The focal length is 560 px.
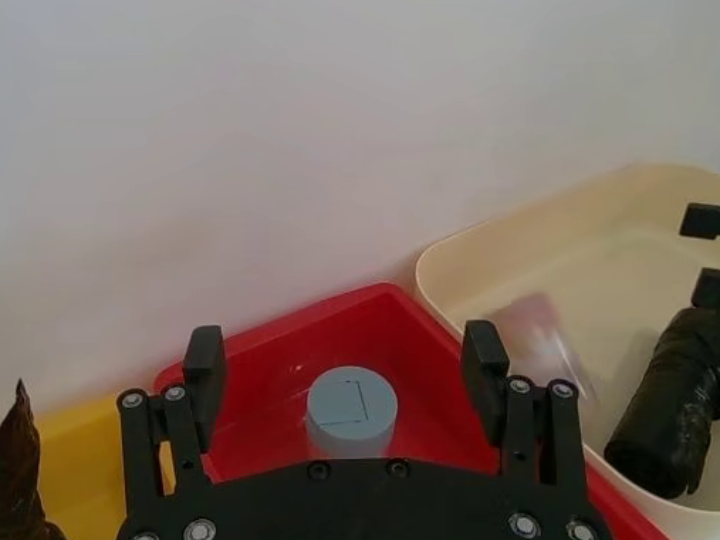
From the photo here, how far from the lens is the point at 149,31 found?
24.4 centimetres

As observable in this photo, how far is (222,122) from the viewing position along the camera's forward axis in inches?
11.27

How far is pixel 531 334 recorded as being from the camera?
47.5 cm

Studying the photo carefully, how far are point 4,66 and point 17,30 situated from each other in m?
0.015

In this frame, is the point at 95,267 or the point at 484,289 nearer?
the point at 95,267

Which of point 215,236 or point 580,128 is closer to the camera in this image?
point 215,236

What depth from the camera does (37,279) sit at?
0.271 m

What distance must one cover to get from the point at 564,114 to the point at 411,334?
0.218 meters

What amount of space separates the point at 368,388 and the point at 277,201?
0.400 ft

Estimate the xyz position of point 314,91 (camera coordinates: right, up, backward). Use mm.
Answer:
(-25, 97, -309)

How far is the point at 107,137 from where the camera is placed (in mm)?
256

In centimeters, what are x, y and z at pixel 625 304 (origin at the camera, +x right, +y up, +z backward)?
(23.7, -3.2, -51.1)

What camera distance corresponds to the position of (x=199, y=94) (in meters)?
0.272

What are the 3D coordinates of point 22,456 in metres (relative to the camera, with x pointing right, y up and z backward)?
(-0.128, -0.071, -0.202)

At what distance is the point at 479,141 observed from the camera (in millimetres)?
409

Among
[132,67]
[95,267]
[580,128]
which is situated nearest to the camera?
[132,67]

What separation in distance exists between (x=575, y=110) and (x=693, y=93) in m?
0.177

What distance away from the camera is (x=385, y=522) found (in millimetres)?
99

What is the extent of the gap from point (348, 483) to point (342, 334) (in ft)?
0.966

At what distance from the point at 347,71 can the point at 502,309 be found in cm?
26.6

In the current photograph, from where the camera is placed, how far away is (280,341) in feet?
1.206

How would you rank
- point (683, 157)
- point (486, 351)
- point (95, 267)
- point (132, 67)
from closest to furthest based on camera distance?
point (486, 351)
point (132, 67)
point (95, 267)
point (683, 157)
